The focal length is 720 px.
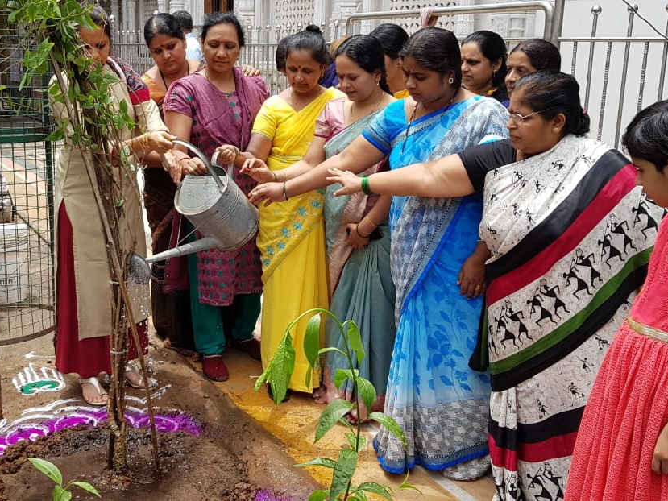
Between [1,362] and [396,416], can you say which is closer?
[396,416]

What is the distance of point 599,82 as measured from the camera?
551 cm

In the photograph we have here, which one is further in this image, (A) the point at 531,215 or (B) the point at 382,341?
(B) the point at 382,341

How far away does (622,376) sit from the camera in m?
1.90

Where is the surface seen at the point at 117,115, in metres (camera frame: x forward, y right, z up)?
(2.39, -0.72, 0.45)

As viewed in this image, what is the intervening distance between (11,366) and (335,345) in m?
1.76

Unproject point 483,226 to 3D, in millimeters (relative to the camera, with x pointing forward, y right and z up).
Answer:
(2509, 516, 82)

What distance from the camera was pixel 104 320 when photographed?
10.7ft

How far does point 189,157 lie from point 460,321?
1.42m

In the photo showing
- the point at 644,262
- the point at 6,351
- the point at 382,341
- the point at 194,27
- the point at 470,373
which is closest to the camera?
the point at 644,262

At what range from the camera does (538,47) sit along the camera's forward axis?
9.58 ft

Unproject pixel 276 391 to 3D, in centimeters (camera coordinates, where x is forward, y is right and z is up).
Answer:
(180, -14, -35)

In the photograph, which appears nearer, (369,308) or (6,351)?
(369,308)

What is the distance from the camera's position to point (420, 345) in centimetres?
284

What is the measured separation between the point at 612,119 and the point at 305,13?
5.61 metres

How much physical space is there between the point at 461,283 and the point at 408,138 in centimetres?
62

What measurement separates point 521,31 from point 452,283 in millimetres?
5056

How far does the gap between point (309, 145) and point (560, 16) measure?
125 cm

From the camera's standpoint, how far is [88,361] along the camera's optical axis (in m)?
3.33

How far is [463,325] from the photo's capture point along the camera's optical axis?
283cm

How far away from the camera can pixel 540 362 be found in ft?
8.08

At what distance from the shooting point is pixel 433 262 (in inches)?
111

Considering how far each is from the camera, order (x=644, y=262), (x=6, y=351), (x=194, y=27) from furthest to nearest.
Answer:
1. (x=194, y=27)
2. (x=6, y=351)
3. (x=644, y=262)
